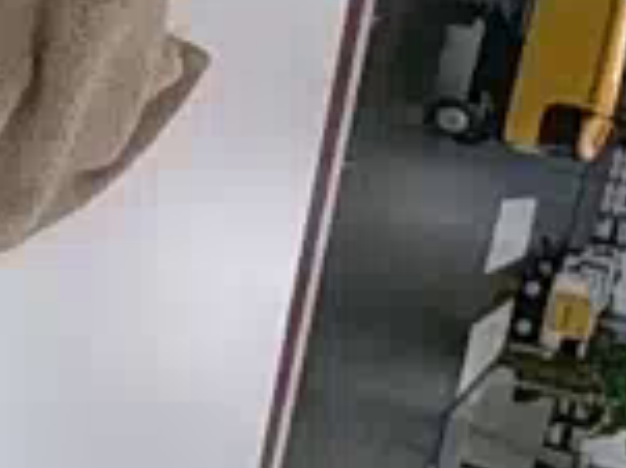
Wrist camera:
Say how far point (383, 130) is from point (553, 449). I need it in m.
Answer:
8.56 m
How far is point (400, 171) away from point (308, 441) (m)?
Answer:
1.25 m
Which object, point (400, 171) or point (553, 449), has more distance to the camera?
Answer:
Point (553, 449)
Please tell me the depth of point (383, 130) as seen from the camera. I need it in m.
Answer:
3.71 m
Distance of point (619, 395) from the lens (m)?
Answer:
9.02 m
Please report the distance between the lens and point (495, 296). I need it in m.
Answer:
7.56 m
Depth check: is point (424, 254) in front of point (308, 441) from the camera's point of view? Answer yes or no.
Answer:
No
